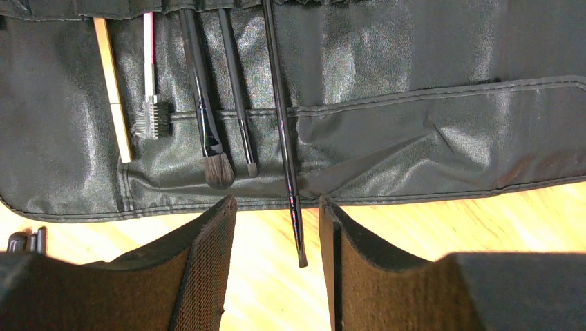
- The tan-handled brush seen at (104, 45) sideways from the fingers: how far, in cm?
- Roughly 11.5 cm left.
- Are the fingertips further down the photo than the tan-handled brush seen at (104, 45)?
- Yes.
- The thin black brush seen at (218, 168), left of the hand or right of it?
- Left, judging by the image.
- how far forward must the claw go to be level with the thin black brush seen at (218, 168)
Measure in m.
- Approximately 0.047 m.
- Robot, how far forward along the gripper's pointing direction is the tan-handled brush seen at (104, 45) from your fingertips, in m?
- The tan-handled brush seen at (104, 45) is 0.100 m ahead.
